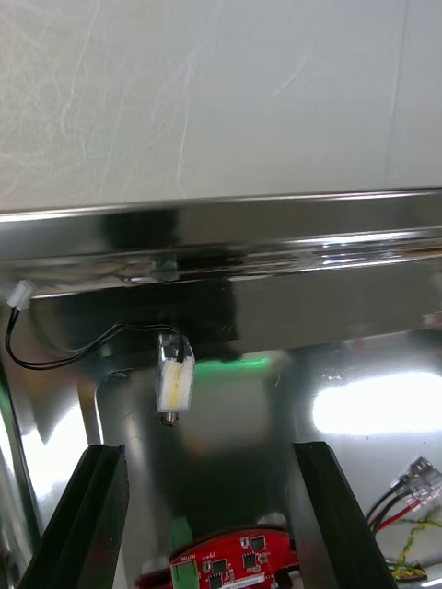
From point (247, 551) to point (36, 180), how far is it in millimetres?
172

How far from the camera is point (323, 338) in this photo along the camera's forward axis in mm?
143

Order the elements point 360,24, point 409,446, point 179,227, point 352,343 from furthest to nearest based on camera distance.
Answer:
1. point 409,446
2. point 352,343
3. point 360,24
4. point 179,227

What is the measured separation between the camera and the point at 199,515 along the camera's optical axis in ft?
0.503

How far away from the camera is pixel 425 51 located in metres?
0.122

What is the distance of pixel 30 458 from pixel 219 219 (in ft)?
0.368

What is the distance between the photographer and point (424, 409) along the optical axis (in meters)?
0.163

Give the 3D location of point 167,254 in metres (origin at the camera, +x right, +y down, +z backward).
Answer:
(-0.012, -0.008, -0.093)

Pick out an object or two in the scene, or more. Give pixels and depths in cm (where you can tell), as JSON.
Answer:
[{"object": "black cable", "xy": [75, 357]}, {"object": "tray wall", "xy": [276, 239], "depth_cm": 9.6}]

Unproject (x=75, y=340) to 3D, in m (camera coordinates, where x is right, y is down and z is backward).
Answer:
(-0.046, 0.019, -0.123)

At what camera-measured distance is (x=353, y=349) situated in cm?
14.7

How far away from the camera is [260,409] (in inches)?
5.71

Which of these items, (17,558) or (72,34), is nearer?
(72,34)

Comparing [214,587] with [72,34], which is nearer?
[72,34]

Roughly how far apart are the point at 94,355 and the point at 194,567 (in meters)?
0.104

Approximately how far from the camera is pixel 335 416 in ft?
0.506

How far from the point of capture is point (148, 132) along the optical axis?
11.2 cm

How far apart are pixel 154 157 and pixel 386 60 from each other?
0.277 ft
